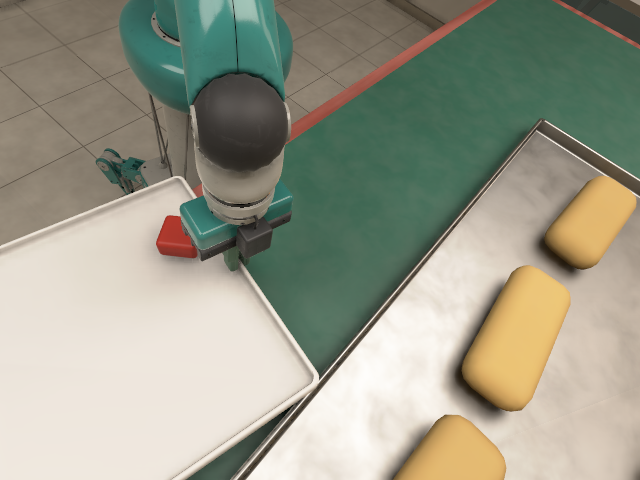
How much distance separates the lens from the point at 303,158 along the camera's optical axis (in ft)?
2.35

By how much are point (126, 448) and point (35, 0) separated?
254.3 centimetres

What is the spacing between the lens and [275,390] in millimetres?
452

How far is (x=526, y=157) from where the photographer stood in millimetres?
816

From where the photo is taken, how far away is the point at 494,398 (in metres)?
0.51

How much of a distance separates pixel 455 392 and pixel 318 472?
20.1 centimetres

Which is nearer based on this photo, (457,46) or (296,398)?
(296,398)

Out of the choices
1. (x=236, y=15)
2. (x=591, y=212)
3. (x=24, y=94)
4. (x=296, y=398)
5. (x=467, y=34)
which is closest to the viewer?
(x=236, y=15)

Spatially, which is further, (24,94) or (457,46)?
(24,94)

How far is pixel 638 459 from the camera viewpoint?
1.747ft

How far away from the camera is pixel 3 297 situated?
49.0 cm

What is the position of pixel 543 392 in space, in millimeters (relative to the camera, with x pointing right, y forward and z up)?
(299, 558, -204)

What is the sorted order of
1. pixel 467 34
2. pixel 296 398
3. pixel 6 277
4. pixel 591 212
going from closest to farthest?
pixel 296 398 < pixel 6 277 < pixel 591 212 < pixel 467 34

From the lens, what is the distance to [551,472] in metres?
0.50

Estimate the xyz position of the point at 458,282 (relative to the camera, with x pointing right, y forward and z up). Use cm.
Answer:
(20.9, 62.8, -6.4)

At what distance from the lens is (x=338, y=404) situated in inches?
19.73

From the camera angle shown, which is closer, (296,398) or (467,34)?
(296,398)

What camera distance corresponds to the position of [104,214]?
1.862 ft

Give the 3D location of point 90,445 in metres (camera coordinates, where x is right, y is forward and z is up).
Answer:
(-0.225, 0.409, -0.202)

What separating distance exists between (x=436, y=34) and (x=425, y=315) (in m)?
0.76

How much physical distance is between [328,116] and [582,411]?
61.3cm

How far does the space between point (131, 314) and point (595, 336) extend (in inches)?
25.52

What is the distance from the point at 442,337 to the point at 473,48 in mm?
771
